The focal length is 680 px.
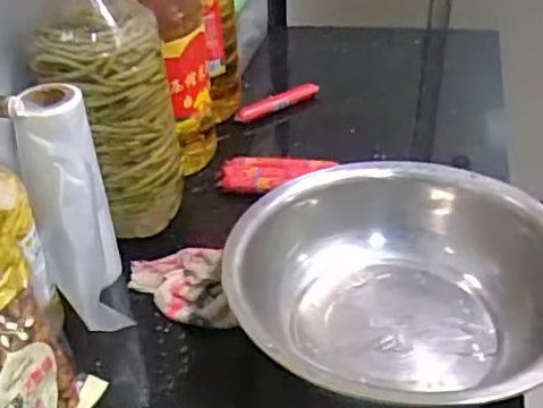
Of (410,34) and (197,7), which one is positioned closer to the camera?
(197,7)

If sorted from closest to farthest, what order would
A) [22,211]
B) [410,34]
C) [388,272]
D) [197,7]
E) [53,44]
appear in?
[22,211] → [53,44] → [388,272] → [197,7] → [410,34]

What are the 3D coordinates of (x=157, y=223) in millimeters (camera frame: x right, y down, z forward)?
(-160, 28, 938)

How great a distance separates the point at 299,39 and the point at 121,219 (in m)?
0.767

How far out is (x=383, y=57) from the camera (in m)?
1.576

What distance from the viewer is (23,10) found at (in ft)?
2.696

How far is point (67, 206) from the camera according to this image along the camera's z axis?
726 mm

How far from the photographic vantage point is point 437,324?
30.96 inches

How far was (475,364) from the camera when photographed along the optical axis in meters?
0.741

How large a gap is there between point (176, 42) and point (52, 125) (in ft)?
0.959

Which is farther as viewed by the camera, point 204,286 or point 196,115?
point 196,115

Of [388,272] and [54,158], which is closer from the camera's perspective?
[54,158]

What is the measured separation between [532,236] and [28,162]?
1.836 feet

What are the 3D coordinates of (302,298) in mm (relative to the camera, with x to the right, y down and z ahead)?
(36, 115, 823)

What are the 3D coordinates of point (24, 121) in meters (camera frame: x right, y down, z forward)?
(-0.265, -0.089, 0.713)

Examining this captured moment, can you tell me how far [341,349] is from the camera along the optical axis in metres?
0.761

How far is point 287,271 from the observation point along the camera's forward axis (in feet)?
2.627

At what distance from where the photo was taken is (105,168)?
2.769 ft

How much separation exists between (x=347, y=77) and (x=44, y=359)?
114.0cm

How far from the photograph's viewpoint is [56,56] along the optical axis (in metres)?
0.777

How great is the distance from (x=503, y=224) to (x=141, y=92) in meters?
0.445

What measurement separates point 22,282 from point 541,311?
530mm

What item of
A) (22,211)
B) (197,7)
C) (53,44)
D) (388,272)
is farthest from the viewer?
(197,7)
